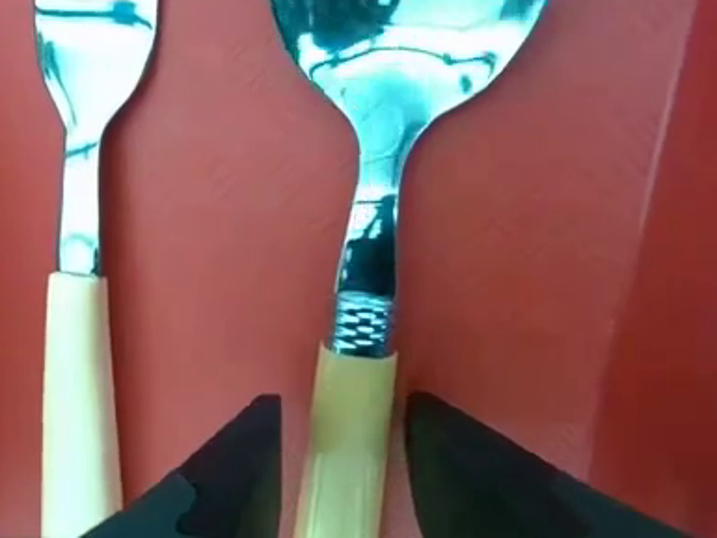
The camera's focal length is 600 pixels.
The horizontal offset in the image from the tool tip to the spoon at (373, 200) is 4 mm to the right.
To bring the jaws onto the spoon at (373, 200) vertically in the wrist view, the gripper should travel 39 mm up.
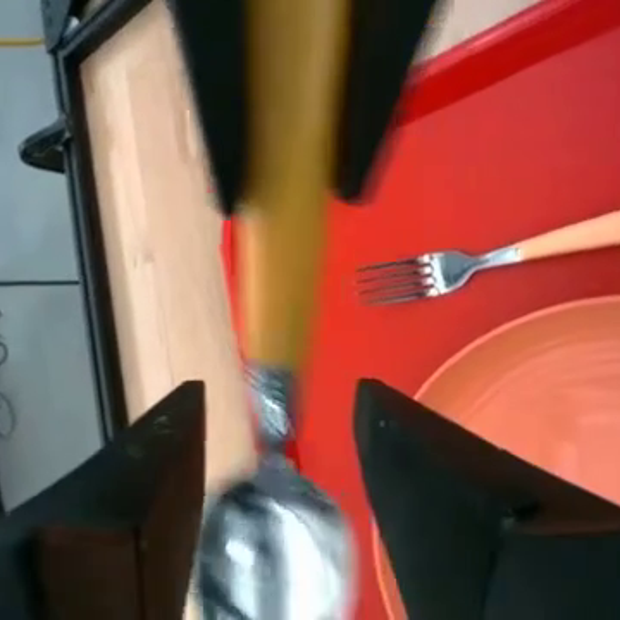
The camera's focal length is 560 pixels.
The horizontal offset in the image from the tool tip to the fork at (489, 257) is 121 mm to the right.
